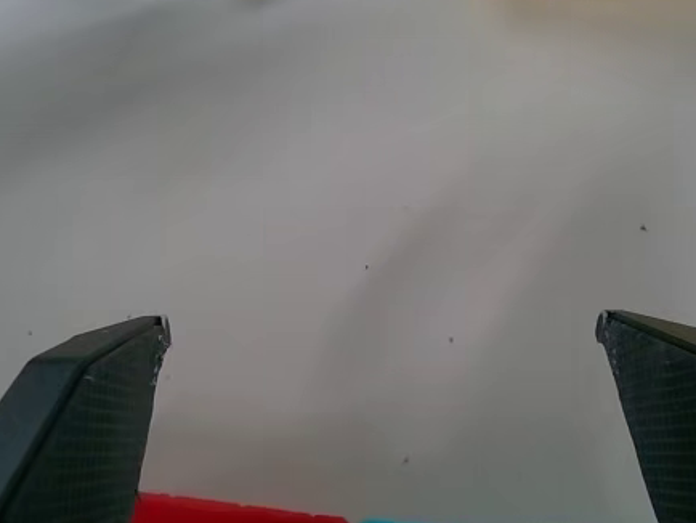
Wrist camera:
delta depth the surface at x=526, y=284 vs the surface at x=374, y=437 in cm? Number only. -> 3.3
What's the depth of the surface at x=401, y=469 in this frame in cm? Number only. -> 16.2
Depth estimate for the surface at x=238, y=8, please. (in cm) Number only. -> 32.5
What's the depth to the surface at x=326, y=340 in cm? Number only. -> 19.1
More than 12 centimetres between the camera and the surface at x=28, y=517? Answer yes or no. -> No
Camera distance of the surface at x=464, y=337 in cm? Number only. -> 19.0
